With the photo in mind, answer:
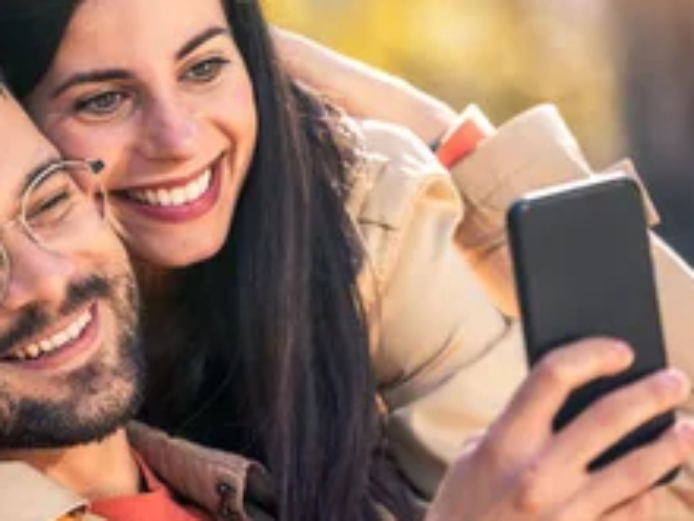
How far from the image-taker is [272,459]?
3.90 metres

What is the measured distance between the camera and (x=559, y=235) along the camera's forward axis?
9.86 ft

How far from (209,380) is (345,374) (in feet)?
0.70

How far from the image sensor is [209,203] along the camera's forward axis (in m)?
3.98

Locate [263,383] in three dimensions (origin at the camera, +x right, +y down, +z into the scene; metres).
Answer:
(-0.10, 0.15, 3.98)

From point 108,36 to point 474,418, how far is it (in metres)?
0.64

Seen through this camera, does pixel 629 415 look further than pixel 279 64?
No

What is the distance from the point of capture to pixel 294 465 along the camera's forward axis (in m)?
3.87

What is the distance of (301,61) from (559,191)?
4.31 feet

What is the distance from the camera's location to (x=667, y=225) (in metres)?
6.87

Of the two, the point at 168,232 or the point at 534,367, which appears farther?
the point at 168,232

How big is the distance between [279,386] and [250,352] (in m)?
0.08

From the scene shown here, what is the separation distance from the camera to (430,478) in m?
4.10

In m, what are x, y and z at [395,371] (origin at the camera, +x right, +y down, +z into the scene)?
(0.06, 0.14, 4.15)

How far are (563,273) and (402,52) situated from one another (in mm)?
10878

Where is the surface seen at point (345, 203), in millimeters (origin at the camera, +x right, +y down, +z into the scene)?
(-2, -70, 4119)

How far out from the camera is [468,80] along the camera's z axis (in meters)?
13.9

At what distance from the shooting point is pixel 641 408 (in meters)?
2.90

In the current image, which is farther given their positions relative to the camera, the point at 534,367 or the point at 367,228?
the point at 367,228

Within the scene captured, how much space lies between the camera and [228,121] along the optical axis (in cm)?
398

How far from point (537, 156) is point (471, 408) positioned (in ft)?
1.22
